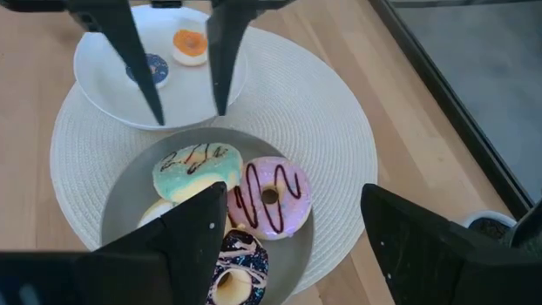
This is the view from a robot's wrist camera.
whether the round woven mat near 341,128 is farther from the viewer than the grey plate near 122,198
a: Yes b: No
a: Yes
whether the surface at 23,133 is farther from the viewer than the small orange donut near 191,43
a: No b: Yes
a: No
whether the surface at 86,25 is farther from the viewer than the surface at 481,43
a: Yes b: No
b: No
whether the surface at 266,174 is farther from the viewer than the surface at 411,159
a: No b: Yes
a: No
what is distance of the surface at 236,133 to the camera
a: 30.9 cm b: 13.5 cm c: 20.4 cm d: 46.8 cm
a: 30.9 cm
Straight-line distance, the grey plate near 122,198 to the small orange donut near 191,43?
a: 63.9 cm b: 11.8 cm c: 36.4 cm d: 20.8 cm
d: 20.8 cm
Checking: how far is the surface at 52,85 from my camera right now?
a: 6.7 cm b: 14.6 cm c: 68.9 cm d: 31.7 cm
d: 31.7 cm
